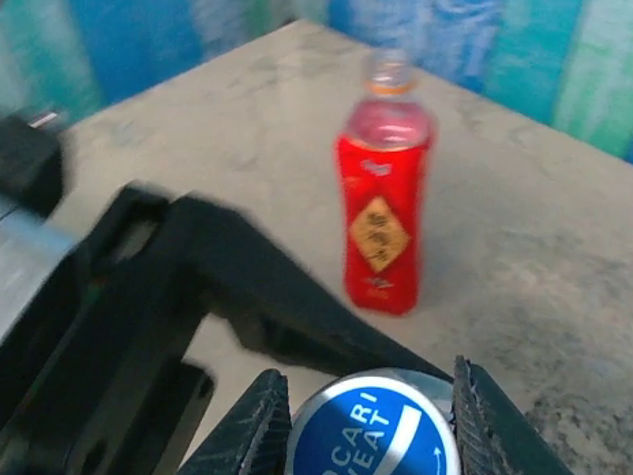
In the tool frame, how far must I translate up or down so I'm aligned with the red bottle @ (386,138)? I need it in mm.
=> Down: 35 millimetres
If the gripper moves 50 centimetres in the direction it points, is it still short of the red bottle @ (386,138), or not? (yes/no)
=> No
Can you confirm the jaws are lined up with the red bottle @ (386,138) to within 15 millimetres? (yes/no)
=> No
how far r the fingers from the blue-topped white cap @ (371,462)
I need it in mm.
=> 19 millimetres
